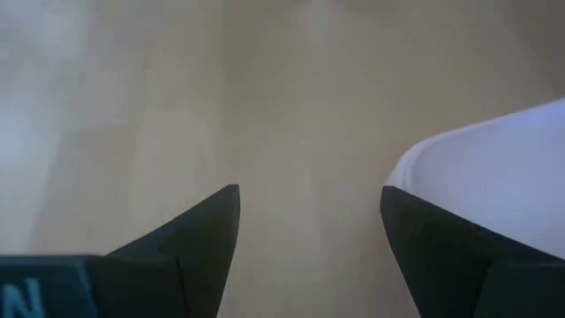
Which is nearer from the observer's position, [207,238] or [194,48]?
[207,238]

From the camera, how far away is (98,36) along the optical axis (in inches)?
8.06

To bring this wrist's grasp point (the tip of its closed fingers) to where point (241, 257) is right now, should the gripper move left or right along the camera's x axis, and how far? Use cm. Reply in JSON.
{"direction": "left", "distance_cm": 2.9}

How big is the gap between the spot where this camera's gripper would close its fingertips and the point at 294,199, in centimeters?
3.2

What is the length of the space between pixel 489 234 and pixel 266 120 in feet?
0.39

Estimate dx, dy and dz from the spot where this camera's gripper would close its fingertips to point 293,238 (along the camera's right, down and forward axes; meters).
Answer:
(-0.005, 0.018, 0.024)

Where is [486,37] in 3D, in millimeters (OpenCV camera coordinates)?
(130, -77, 180)

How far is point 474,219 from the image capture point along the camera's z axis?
4.74 inches

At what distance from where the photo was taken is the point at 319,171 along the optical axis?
0.482 feet

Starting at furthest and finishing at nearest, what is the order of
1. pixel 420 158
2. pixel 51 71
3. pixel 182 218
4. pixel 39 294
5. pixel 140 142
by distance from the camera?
pixel 51 71 > pixel 140 142 > pixel 420 158 > pixel 182 218 > pixel 39 294

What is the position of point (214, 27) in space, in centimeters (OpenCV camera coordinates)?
(-4.6, -9.2, 20.0)

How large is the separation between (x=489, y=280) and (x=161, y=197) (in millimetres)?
137

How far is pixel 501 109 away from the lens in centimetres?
15.6

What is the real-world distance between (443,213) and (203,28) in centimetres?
18.9

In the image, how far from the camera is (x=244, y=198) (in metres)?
0.14

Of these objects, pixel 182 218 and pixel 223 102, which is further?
pixel 223 102

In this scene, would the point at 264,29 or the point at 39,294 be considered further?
the point at 264,29

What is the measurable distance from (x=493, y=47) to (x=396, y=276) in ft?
0.51

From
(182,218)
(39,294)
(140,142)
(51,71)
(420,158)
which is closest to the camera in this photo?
(39,294)

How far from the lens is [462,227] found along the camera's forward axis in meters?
0.07

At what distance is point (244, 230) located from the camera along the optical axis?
0.14 m

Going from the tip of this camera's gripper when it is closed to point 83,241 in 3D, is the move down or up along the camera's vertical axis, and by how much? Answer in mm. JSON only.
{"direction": "down", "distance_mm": 22}

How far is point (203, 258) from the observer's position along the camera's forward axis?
7.9 centimetres

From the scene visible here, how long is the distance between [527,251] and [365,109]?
0.11m

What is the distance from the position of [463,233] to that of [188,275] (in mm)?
68

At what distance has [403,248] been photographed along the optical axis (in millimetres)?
89

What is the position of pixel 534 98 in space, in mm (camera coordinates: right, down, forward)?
(140, -33, 158)
